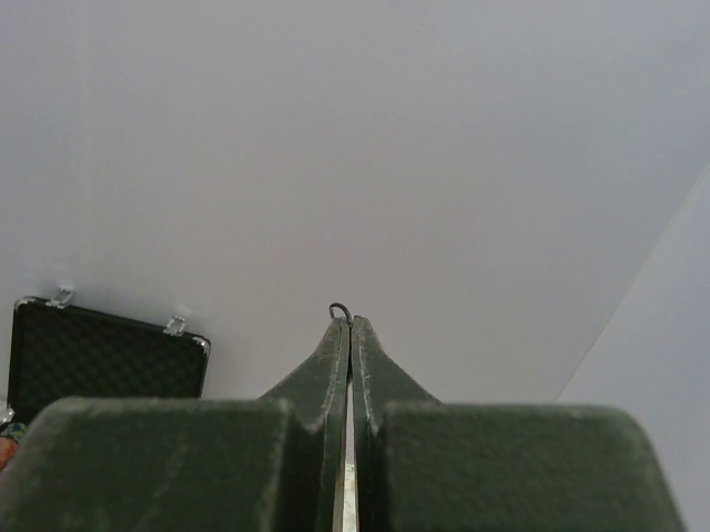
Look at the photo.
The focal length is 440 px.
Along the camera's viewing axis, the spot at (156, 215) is 63.6 centimetres out.
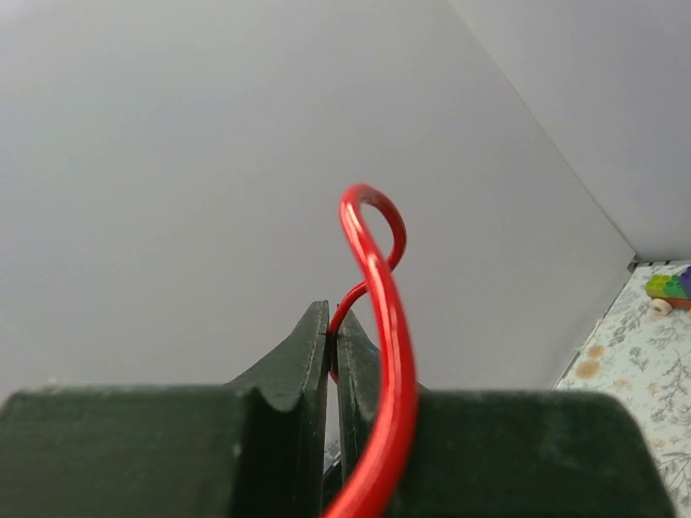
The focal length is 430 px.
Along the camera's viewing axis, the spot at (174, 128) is 58.0 centimetres out.
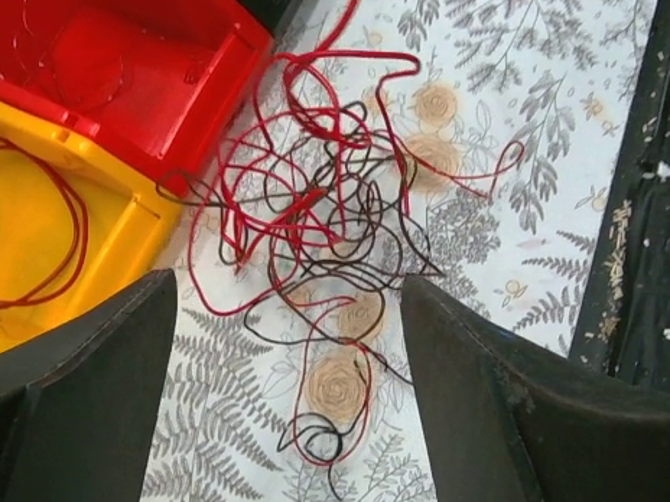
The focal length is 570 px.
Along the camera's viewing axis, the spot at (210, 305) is 34.6 centimetres out.
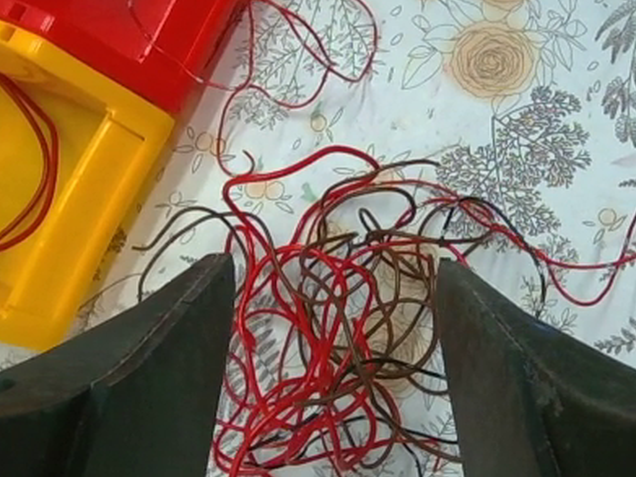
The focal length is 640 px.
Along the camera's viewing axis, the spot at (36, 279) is 27.8 centimetres out.
